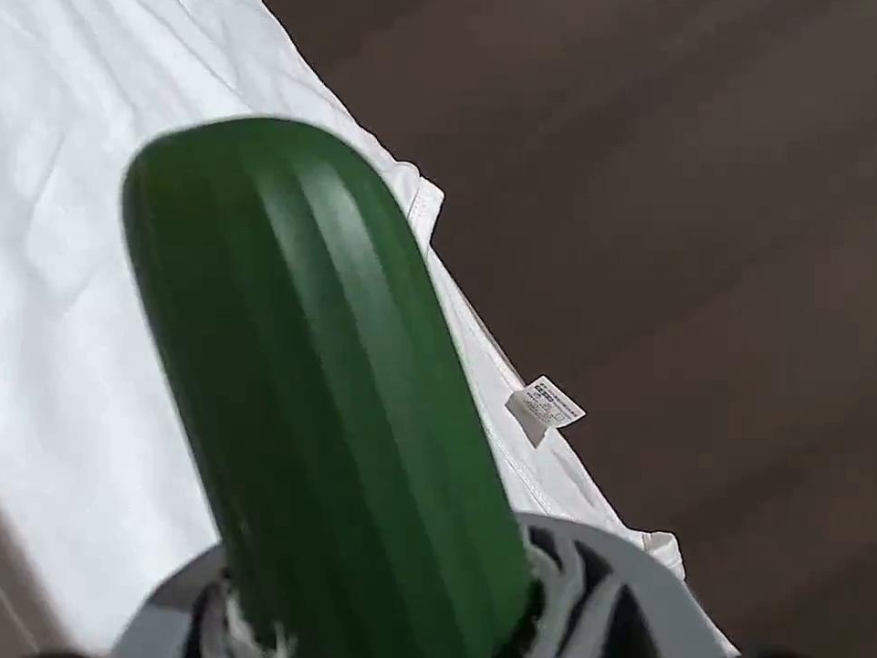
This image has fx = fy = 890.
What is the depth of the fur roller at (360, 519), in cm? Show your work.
Real span ≈ 3.0 cm
Edge pixels: (227, 565), (497, 473)
Span in the image = √((497 − 227)² + (565 − 473)²) = 285 px
Distance from the camera = focal length × real span ÷ span in the image = 890 × 3.0 ÷ 285 = 9.4 cm
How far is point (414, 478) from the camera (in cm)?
8.9
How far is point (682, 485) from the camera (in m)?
1.048
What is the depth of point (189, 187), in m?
0.088
